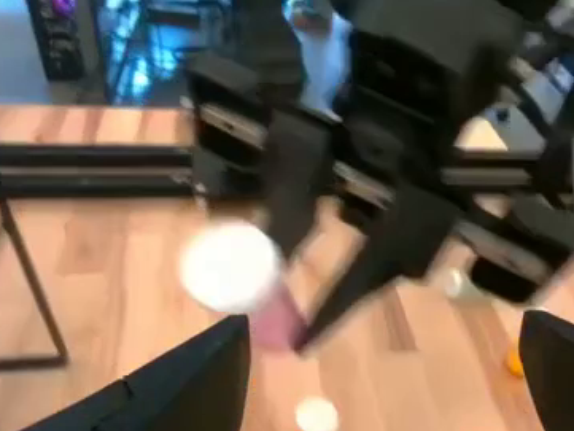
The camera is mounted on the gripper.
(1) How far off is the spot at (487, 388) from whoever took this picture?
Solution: About 40.2 centimeters
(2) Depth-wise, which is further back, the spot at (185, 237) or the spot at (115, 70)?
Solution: The spot at (115, 70)
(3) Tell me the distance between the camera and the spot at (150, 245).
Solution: About 50.9 centimeters
